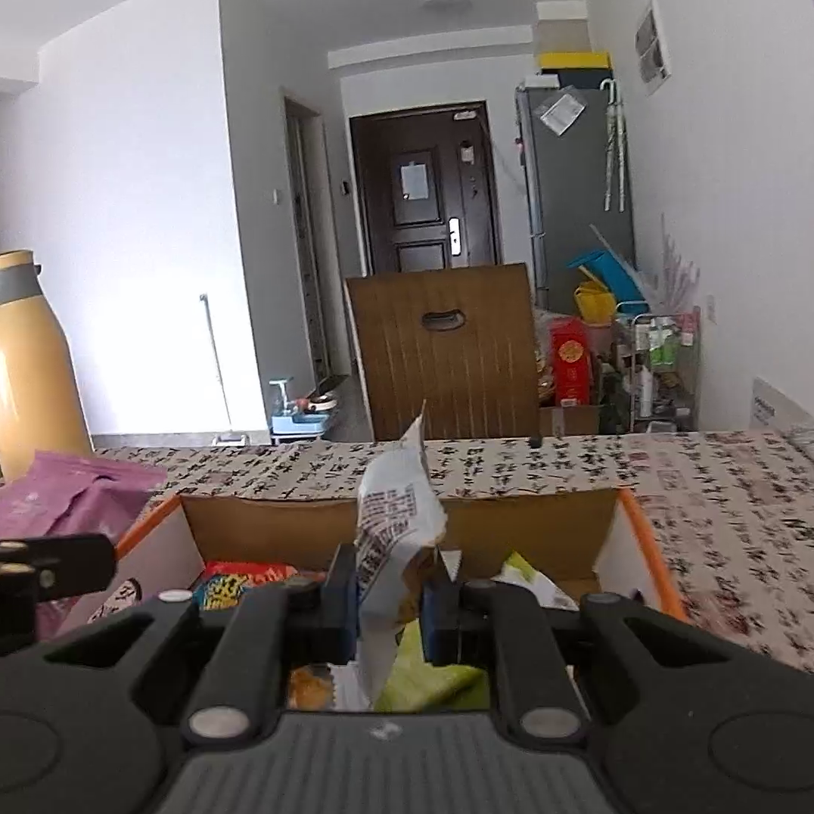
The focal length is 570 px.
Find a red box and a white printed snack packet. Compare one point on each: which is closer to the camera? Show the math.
Red box: pixel (568, 334), depth ~ 187.8 cm
White printed snack packet: pixel (400, 515), depth ~ 12.2 cm
Compare the depths: 12.2 < 187.8
Answer: white printed snack packet
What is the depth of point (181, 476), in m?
0.646
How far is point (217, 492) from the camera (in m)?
0.596
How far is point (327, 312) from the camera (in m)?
3.979
